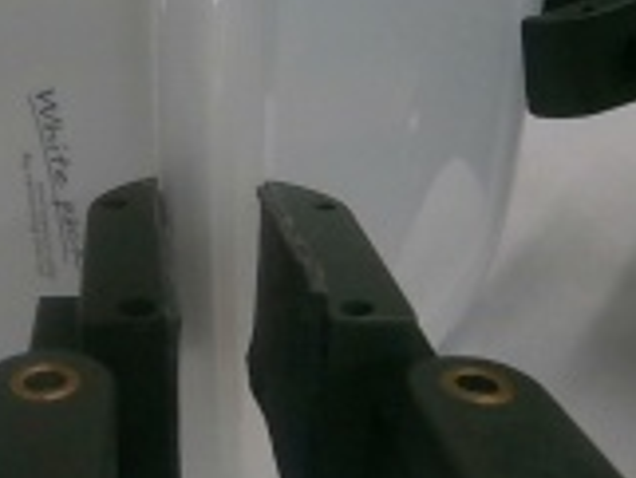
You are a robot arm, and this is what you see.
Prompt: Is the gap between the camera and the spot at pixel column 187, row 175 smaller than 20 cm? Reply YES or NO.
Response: YES

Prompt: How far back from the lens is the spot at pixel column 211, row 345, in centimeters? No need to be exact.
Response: 11 cm

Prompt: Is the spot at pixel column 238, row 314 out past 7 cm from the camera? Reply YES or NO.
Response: YES

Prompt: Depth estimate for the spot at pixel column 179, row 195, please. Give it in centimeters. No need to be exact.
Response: 11 cm

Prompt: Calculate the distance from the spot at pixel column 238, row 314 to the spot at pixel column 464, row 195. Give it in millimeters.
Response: 94 mm

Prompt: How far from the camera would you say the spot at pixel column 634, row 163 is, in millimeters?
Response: 357 mm

